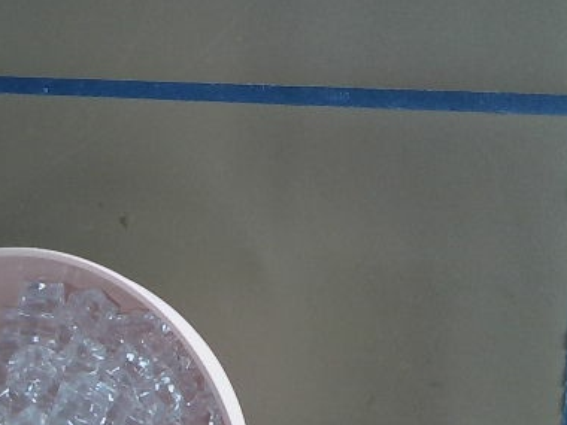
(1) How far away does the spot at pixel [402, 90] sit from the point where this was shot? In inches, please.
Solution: The spot at pixel [402, 90] sits about 14.0 inches away.
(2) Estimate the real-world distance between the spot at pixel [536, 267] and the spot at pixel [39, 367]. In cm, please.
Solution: Estimated: 24.5 centimeters.
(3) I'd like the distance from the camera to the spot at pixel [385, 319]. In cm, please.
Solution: 34.9 centimeters or so.
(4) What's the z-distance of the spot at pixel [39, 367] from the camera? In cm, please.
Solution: Looks like 33.2 centimeters.
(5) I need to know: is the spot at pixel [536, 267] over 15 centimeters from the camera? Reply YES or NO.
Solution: YES
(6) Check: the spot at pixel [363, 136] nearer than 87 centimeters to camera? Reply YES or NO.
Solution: YES
